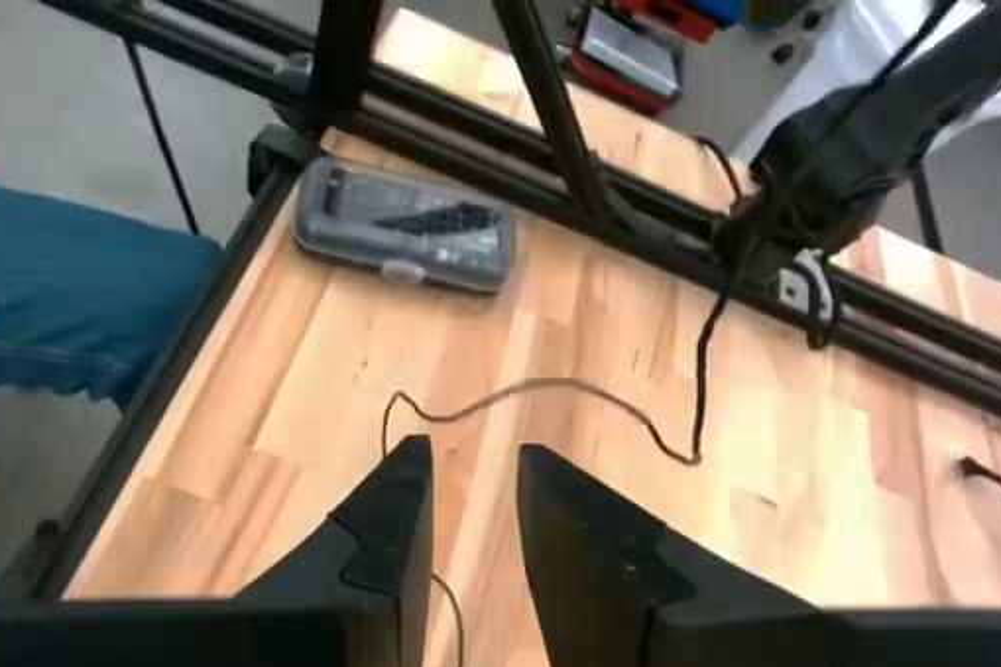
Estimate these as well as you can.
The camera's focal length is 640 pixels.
I'm curious how long the grey flat case is.
Answer: approx. 6.1 inches
What's the depth of the grey flat case in this frame?
Answer: approx. 17.3 inches
